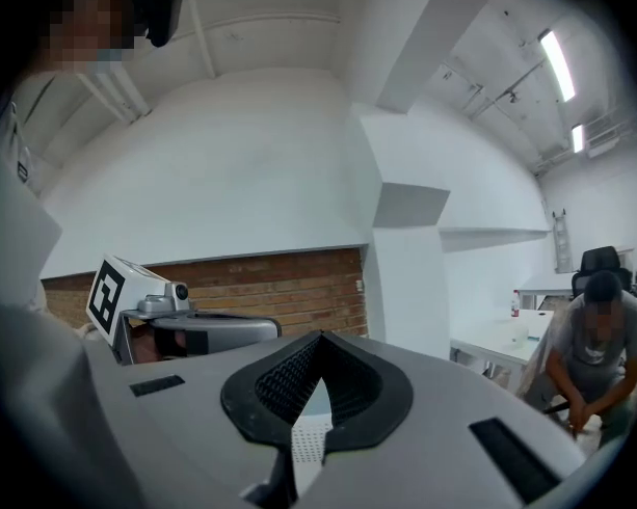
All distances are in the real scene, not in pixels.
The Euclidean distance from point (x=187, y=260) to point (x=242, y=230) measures 32cm.
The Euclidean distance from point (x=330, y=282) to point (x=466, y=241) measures 121cm.
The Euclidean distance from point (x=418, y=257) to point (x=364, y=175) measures 48cm.
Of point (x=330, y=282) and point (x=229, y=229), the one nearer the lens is point (x=229, y=229).
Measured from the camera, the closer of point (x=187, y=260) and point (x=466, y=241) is point (x=187, y=260).
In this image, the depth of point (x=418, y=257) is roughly 70cm.
